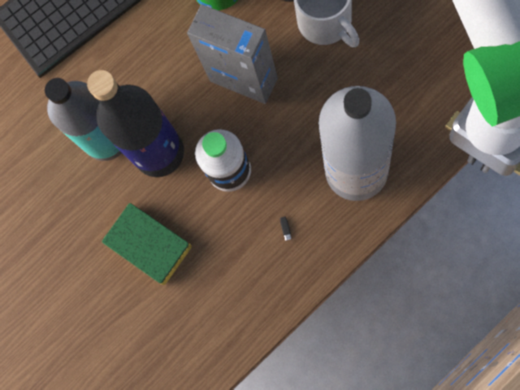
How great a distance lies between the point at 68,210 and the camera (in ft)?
4.179

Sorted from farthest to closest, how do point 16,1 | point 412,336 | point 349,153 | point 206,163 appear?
point 412,336, point 16,1, point 206,163, point 349,153

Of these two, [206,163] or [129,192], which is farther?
[129,192]

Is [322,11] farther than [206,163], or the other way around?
[322,11]

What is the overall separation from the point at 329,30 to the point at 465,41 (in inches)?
7.87

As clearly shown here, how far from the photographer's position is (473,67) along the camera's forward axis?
815mm

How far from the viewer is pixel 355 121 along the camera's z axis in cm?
95.9

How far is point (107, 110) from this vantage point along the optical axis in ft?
3.413

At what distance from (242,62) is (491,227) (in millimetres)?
1041

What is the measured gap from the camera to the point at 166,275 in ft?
3.978

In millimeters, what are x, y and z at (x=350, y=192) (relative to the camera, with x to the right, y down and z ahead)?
(121, -4, 1181)

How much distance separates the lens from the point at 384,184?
1234mm

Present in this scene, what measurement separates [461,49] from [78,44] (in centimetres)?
56.0

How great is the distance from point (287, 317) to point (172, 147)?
280mm

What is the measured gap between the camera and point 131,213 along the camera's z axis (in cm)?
123.6

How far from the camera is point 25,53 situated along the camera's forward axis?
1.317 m

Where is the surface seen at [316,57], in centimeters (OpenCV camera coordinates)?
(8.2, -20.0, 128.3)

